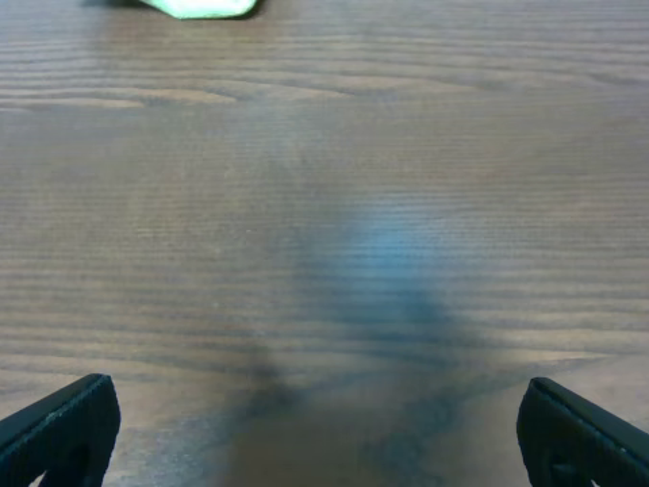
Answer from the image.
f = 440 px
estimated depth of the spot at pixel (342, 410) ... 7.3 inches
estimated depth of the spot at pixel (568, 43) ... 12.7 inches
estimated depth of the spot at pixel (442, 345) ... 7.9 inches
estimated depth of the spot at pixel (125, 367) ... 7.7 inches
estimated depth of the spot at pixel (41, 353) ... 7.8 inches
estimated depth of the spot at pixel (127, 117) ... 11.1 inches
